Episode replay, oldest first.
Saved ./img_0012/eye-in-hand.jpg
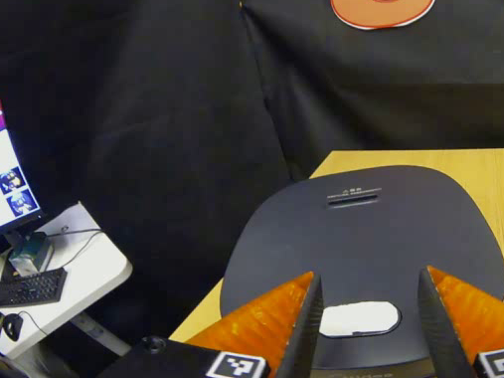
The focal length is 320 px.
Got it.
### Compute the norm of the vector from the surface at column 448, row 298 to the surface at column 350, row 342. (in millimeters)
about 69 mm

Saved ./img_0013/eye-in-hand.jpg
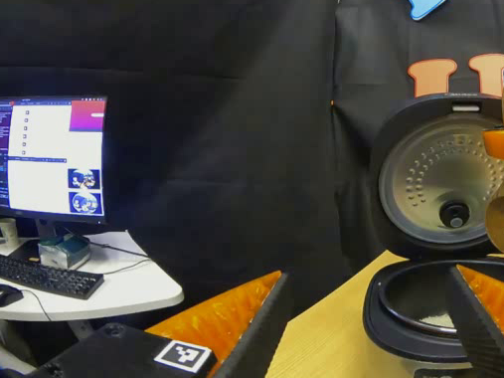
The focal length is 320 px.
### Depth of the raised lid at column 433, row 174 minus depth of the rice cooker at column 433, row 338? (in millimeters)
about 117 mm

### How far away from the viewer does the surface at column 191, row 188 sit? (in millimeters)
about 893 mm

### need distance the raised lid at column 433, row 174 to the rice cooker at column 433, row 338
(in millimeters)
about 218 mm

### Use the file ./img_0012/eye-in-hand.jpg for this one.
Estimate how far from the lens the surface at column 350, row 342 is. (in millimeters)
about 149 mm

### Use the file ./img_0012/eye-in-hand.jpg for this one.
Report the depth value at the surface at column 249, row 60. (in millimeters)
about 860 mm

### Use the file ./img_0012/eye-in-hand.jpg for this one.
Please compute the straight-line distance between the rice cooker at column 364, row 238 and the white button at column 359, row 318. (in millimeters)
about 69 mm

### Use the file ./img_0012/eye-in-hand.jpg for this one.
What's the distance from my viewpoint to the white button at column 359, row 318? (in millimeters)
about 157 mm

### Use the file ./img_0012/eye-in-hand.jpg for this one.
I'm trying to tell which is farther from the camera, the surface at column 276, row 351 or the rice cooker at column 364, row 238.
the rice cooker at column 364, row 238

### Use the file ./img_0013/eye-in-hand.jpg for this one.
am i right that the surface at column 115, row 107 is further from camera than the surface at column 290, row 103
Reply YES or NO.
NO

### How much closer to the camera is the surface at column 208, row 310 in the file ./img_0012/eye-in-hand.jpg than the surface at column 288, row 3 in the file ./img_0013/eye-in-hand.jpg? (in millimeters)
470 mm

